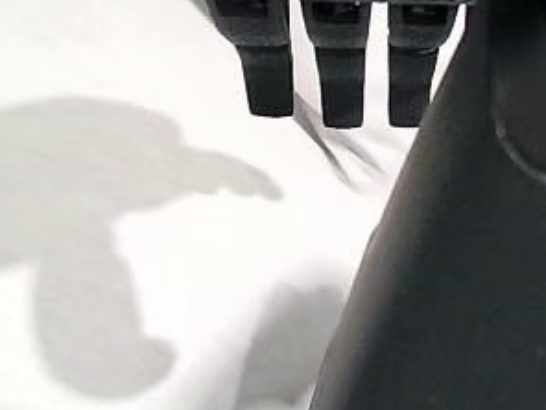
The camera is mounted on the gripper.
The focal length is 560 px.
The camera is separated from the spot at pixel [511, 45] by 5.2 cm.
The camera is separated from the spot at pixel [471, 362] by 7.4 cm.
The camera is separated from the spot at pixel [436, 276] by 6.9 cm.
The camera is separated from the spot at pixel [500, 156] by 5.6 cm.
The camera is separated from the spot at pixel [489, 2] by 5.5 cm.
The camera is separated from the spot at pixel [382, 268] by 7.7 cm.
